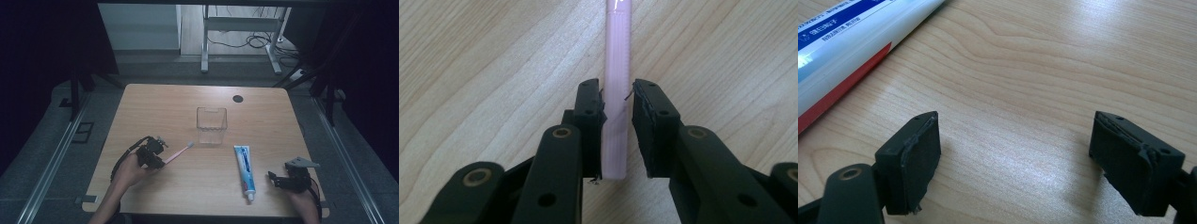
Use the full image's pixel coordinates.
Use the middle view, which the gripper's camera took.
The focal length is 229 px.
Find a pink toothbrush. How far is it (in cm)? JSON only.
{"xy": [617, 75], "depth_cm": 11.6}
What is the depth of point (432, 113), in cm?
12.1
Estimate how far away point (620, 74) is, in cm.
11.6
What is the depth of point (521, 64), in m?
0.121
